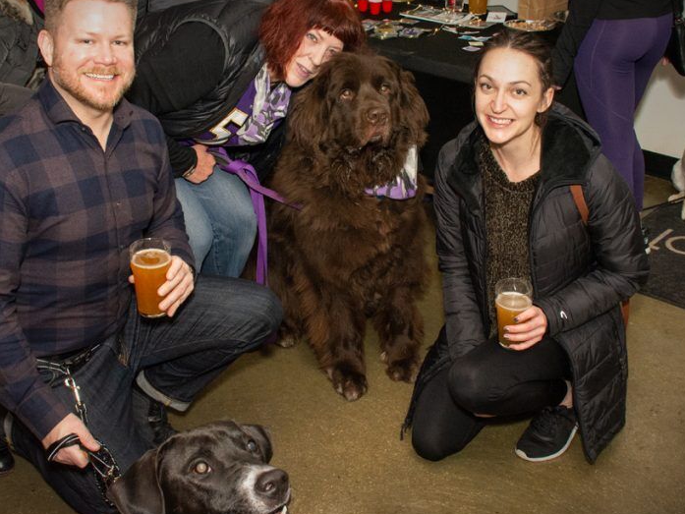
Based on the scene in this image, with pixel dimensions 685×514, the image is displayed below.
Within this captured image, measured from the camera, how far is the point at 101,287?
2.17 meters

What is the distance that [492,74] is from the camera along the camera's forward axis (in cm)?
227

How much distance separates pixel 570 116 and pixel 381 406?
3.89 ft

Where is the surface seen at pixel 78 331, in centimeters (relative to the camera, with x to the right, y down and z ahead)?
(-72, 20, 216)

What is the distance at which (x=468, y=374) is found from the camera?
7.79ft

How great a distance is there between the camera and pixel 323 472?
8.29 feet

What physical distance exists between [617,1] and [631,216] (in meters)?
1.30

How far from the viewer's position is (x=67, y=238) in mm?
2018

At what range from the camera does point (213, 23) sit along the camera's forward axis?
2.65 m

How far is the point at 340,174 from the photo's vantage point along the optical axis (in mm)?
2752

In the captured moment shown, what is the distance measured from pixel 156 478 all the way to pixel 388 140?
1.47 metres

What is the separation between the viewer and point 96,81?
78.2 inches

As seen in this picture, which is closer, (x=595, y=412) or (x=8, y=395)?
(x=8, y=395)

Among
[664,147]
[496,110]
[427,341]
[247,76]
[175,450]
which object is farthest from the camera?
[664,147]

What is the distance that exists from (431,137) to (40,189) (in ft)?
9.32

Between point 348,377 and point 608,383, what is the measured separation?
0.89 m

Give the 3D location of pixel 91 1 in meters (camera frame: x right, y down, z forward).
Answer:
(-0.63, -0.64, 1.97)

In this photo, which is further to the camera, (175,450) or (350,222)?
(350,222)

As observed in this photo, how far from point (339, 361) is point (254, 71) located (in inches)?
42.5

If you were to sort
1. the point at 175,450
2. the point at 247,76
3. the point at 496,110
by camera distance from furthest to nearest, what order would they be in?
the point at 247,76 > the point at 496,110 > the point at 175,450

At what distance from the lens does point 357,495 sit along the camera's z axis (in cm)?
244

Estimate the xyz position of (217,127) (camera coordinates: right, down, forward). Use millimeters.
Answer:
(-445, -462, 2832)

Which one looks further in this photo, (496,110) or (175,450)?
(496,110)
